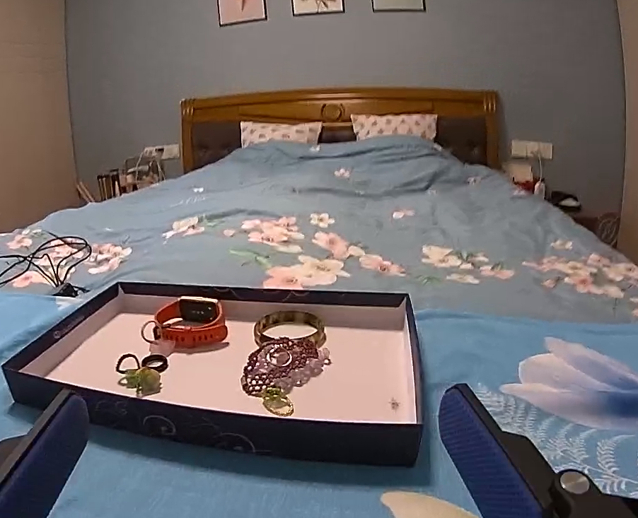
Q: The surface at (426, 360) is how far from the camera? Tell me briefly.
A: 33.7 cm.
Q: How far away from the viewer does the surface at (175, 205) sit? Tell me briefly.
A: I'd say 123.3 cm.
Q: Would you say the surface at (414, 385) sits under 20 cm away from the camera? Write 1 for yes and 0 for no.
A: 0
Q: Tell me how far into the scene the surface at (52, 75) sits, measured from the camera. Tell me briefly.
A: Maybe 237.4 cm.
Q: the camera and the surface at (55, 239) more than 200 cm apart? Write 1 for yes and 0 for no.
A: 0
